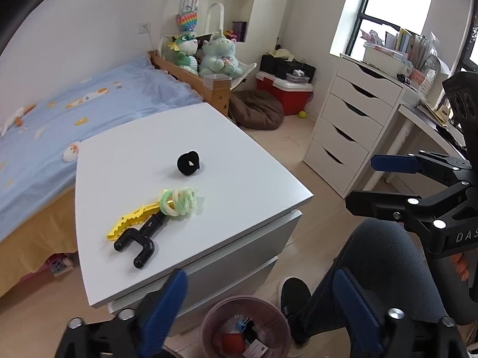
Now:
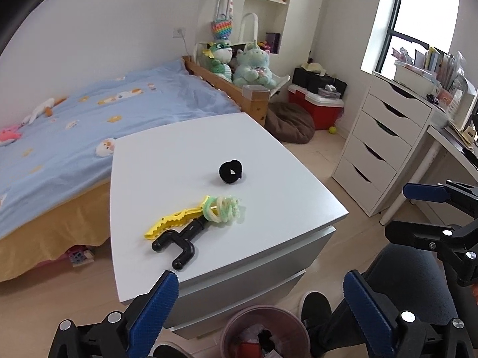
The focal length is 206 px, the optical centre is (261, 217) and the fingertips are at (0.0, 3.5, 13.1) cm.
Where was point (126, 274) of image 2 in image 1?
[94, 278]
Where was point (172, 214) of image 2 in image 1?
[131, 212]
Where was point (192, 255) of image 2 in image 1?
[152, 252]
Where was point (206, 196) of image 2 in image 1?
[164, 190]
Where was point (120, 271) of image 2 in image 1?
[87, 275]
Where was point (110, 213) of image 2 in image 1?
[75, 217]
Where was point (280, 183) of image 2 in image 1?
[240, 170]
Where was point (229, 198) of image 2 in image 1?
[185, 190]
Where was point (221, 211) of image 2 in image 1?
[177, 204]
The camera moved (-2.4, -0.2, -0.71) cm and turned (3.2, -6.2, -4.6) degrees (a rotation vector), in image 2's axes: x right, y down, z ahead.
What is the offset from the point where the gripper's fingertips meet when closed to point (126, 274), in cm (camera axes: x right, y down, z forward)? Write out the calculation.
In image 1: (94, 278)
Lens distortion: too large to triangulate
Depth ~ 19.6 cm
Right of the camera ~ -15.8 cm
Down from the camera ~ 6.7 cm
From the fingertips = (right, down, depth) - fingertips = (-15.8, 6.7, 19.6) - (0.0, 3.5, 13.1) = (-15.8, 3.2, 6.5) cm
Between the fingers? no
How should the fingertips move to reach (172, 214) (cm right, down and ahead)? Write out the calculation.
In image 1: (131, 212)
Lens distortion: too large to triangulate
Depth ~ 24.9 cm
Right of the camera ~ -11.5 cm
Down from the camera ~ -0.4 cm
From the fingertips = (right, down, depth) - fingertips = (-11.5, -0.4, 24.9) - (0.0, 3.5, 13.1) = (-11.5, -3.9, 11.8) cm
Between the fingers? no
